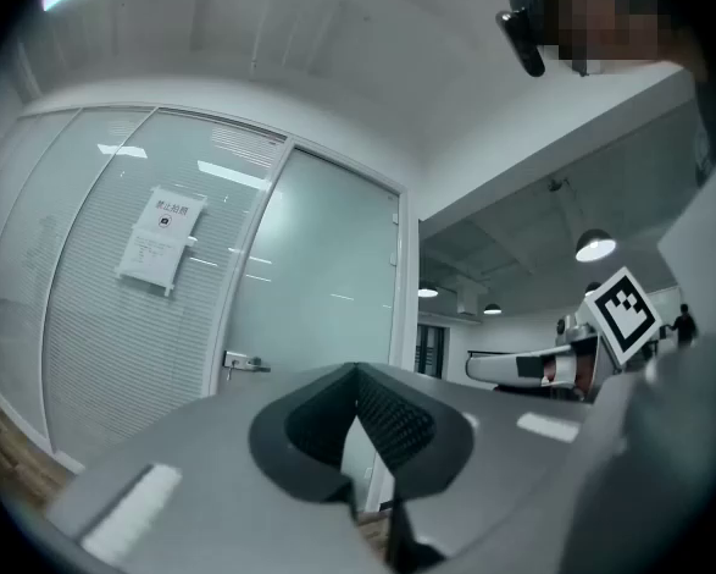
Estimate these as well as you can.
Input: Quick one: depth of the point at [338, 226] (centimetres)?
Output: 98.8 cm.
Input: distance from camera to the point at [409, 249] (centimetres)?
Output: 112.9 cm.
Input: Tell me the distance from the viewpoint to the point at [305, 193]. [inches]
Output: 36.6 in.
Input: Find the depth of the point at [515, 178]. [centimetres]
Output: 74.6 cm.
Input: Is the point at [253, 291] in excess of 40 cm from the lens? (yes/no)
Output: Yes.
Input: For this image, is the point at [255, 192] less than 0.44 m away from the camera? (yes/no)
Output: No.
